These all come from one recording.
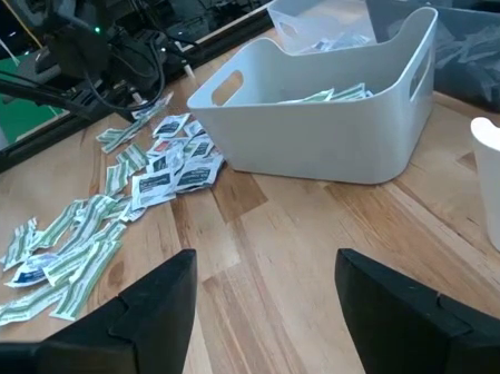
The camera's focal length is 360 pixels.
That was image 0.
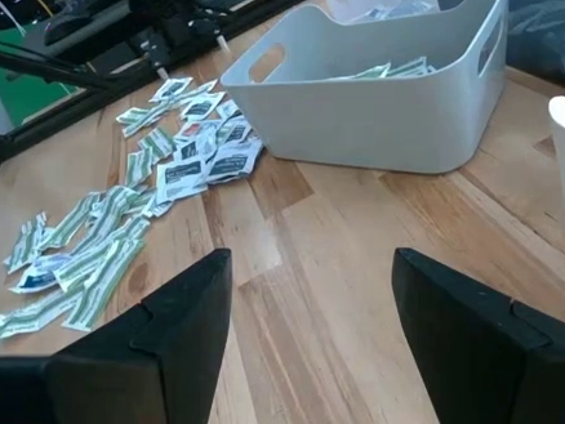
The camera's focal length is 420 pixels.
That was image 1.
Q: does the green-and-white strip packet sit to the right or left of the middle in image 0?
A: left
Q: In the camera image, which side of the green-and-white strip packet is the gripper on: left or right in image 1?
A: right
